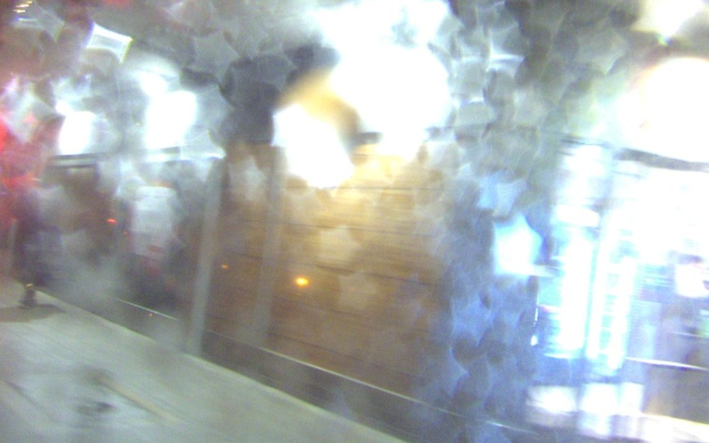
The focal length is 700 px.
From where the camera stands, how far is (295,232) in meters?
7.09

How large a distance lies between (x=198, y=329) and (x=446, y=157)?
157 inches

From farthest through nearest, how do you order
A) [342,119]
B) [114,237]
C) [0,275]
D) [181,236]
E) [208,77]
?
[0,275], [114,237], [181,236], [208,77], [342,119]

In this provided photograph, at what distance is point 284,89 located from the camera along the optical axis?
7485 millimetres

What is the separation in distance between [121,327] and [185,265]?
69.2 inches

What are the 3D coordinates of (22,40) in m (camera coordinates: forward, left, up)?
(9.24, 4.37, 2.29)

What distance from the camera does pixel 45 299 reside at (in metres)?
11.3

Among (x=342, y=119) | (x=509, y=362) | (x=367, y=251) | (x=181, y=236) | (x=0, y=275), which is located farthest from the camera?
(x=0, y=275)

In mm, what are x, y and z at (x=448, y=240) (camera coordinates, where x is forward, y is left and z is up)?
(5456, -732, -147)

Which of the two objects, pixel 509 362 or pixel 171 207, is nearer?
pixel 509 362

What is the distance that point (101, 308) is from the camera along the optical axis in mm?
10538

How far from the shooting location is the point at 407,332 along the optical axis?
18.8 ft

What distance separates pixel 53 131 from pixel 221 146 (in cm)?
694

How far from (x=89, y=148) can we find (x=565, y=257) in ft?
29.8

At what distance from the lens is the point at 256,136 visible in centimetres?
781

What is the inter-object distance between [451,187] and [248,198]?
9.73 ft

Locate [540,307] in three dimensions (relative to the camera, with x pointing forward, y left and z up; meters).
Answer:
(5.28, -1.41, -0.63)

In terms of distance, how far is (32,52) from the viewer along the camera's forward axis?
978cm

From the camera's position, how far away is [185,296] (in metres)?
8.45

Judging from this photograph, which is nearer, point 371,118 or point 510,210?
point 510,210

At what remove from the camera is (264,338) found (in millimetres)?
7192

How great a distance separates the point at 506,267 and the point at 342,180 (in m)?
2.03

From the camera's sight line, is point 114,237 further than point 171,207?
Yes
